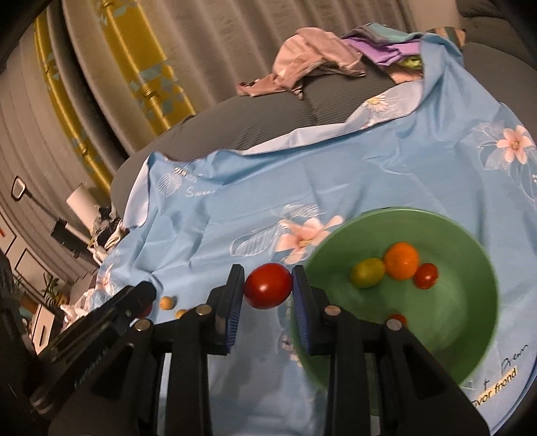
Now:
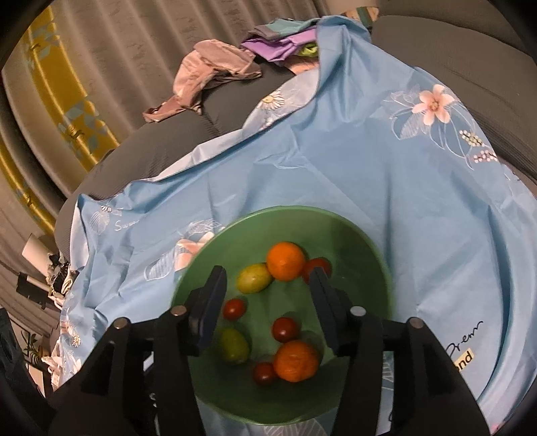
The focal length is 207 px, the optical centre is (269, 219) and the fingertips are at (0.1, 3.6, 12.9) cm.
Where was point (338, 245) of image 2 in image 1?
[451, 255]
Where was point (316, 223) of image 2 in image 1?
[437, 231]
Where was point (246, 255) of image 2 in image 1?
[363, 249]
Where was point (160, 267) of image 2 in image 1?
[253, 243]
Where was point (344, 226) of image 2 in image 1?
[467, 238]
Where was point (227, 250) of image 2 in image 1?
[349, 241]
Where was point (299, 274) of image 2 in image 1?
[412, 276]
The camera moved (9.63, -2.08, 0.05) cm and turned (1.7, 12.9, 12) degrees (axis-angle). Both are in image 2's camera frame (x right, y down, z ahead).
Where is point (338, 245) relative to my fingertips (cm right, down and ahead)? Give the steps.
Same point in image 1: (451, 255)
Lens distortion: too large to triangulate
Estimated depth: about 19.8 cm
Right of the camera: about 6.9 cm
Down from the camera: about 2.6 cm
Offset = (right, down, depth) - fingertips = (6.9, 2.6, 19.8) - (0.1, 3.6, 12.9) = (6.8, -1.0, 6.9) cm
Is that point where the fingertips would close? no
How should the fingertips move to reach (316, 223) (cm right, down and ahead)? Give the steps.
Same point in image 1: (437, 231)
Lens distortion: too large to triangulate
Estimated depth: about 20.2 cm
Right of the camera = (x - centre x) * depth / focal length = (316 - 269) * 20.2 / 207 = 4.6 cm
Down from the camera = (y - centre y) * depth / focal length = (223 - 219) * 20.2 / 207 = 0.4 cm
Offset = (right, down, depth) - fingertips = (4.6, 0.4, 20.2) - (0.1, 3.6, 12.9) = (4.5, -3.2, 7.3) cm
Is that point where the fingertips would close? no
